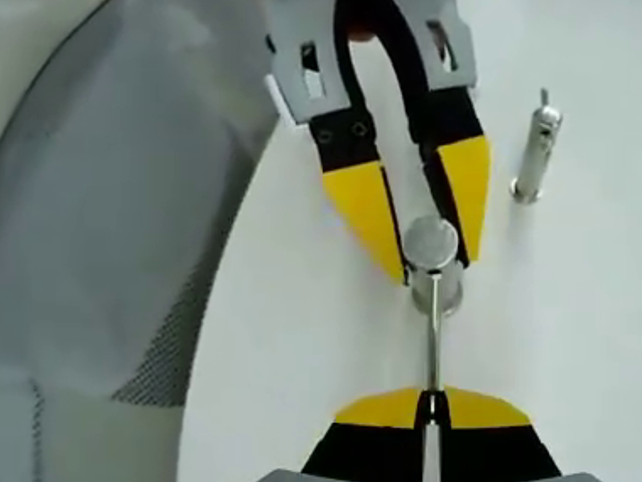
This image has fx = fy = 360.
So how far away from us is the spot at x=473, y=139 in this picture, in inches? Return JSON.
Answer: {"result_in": 4.7}
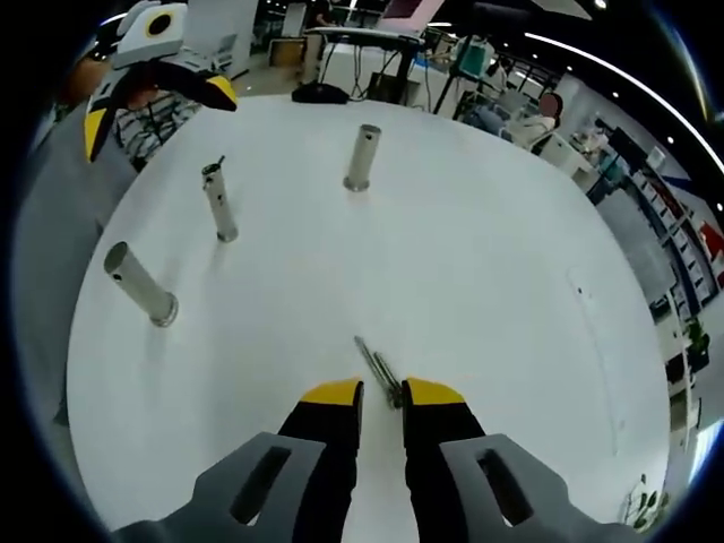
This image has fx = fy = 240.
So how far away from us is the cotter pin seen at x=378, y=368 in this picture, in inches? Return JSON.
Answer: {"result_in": 5.4}
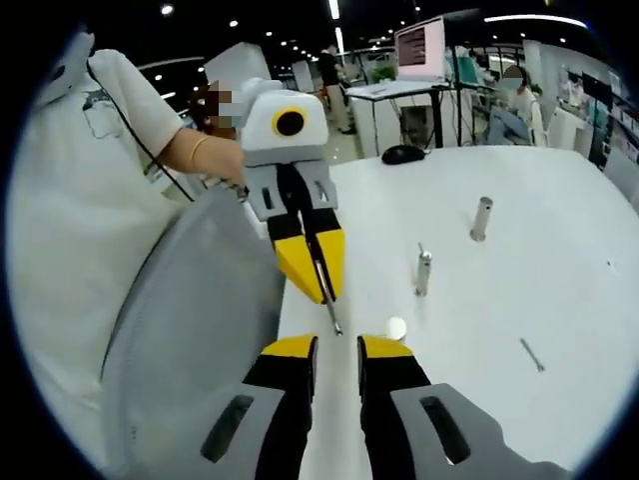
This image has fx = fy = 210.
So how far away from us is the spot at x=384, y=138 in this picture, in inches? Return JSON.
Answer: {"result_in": 71.8}
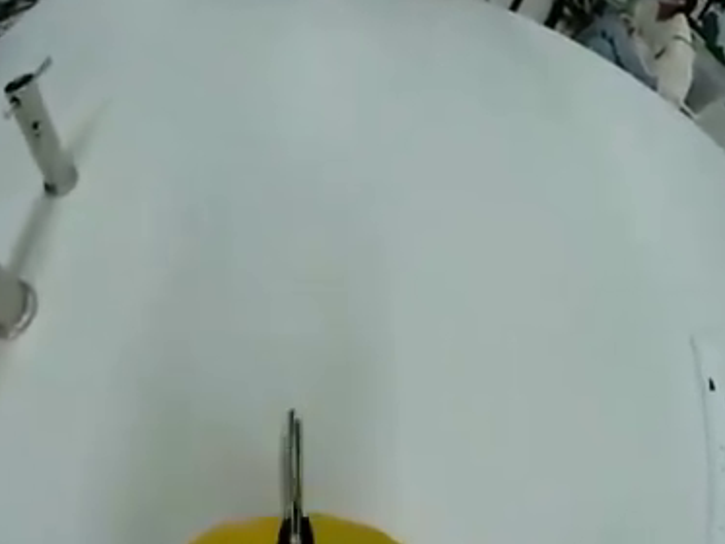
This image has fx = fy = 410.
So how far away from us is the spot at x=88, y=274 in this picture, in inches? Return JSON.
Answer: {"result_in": 5.4}
